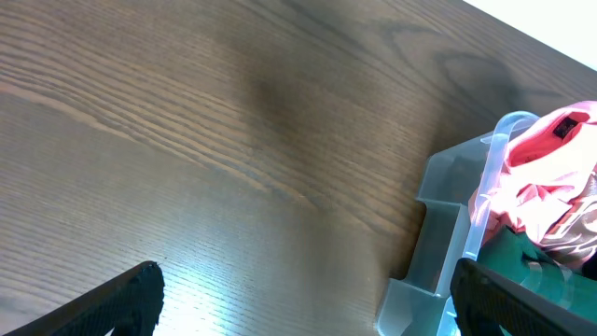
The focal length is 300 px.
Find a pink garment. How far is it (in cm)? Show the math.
Position in the image: (550, 162)
Edges: (518, 230), (574, 103)
Size in the image = sqrt((574 - 518)^2 + (230 - 103)^2) = 139 px
Actual size ≈ 11.4 cm
Depth = focal length * actual size / size in the image = 300 * 11.4 / 139 = 24.6 cm
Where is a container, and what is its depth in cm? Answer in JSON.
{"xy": [417, 313], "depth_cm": 31.0}
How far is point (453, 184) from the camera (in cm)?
33.1
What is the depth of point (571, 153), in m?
0.237
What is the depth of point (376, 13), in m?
0.402
